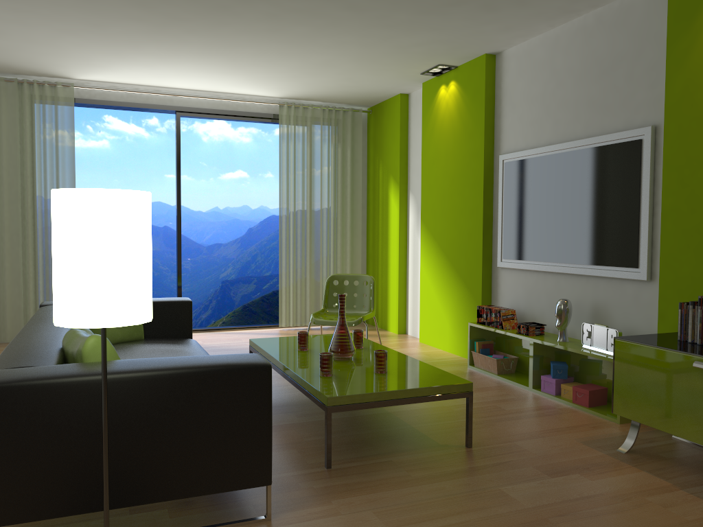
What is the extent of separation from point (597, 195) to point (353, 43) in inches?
87.9

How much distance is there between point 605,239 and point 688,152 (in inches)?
32.2

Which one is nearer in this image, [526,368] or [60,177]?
[526,368]

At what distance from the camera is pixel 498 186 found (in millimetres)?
5091

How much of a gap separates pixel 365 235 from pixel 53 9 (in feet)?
13.9

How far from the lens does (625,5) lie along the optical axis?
3.87 meters

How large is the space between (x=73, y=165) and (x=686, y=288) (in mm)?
5505

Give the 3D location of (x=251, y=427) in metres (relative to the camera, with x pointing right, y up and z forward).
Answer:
(-0.38, -0.62, 2.30)

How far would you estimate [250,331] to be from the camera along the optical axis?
22.5 ft

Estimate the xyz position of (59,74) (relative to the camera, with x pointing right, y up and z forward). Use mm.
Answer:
(-2825, 1829, 5887)

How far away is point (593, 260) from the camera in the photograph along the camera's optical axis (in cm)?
411

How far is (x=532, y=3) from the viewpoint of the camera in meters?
3.99

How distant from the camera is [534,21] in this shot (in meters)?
4.35

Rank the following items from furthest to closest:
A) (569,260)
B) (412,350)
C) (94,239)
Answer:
(412,350) → (569,260) → (94,239)

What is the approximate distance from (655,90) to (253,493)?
3.21 meters

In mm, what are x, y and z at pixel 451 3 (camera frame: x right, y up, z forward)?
(657, 1712, 4002)

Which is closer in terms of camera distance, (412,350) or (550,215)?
(550,215)

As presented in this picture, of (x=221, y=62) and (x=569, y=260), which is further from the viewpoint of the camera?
(x=221, y=62)

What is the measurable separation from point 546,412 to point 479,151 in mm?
2364

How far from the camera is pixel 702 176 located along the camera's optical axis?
3.28 m

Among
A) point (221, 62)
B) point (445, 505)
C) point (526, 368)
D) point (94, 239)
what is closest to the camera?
point (94, 239)

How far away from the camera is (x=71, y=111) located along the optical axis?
6085 mm

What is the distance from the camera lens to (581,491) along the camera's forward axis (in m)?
2.65
